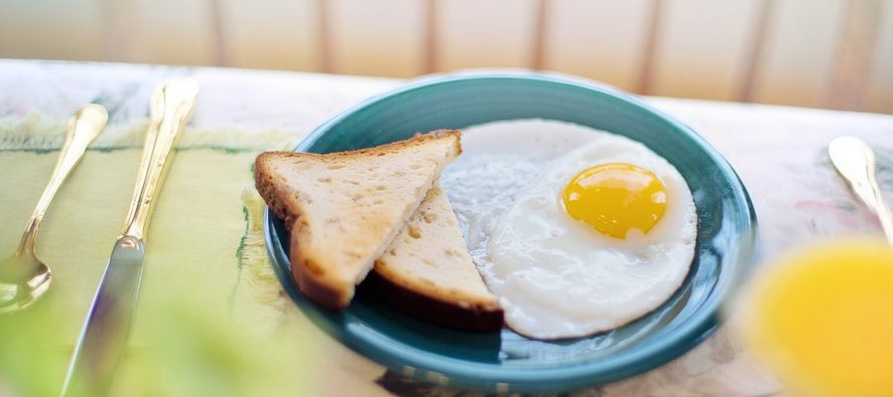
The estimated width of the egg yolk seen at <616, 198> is 4.5cm.
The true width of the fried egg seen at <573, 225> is 11.3cm.
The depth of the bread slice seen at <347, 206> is 43.8cm.
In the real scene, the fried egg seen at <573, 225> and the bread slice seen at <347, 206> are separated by 9.9cm, point to point.
